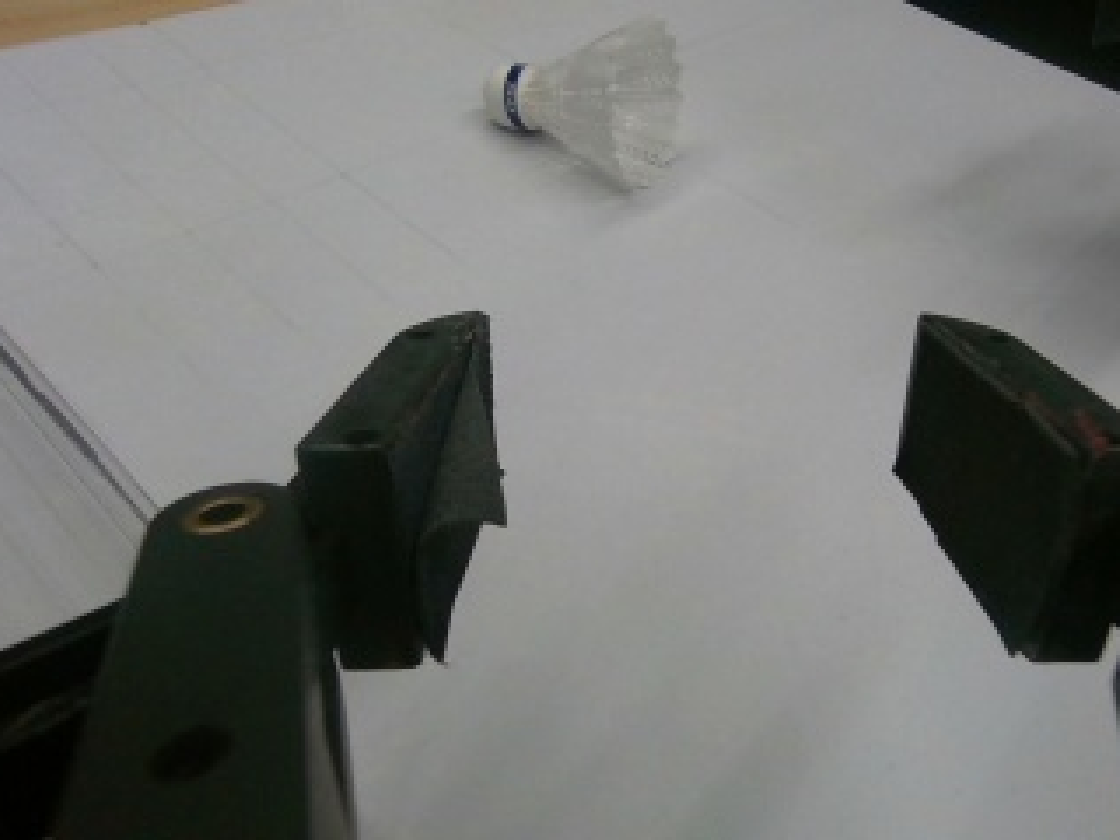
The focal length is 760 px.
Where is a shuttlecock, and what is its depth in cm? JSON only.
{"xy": [596, 96], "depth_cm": 28.0}
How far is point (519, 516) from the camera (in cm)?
20.5
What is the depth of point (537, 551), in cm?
19.9
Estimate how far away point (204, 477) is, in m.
0.198
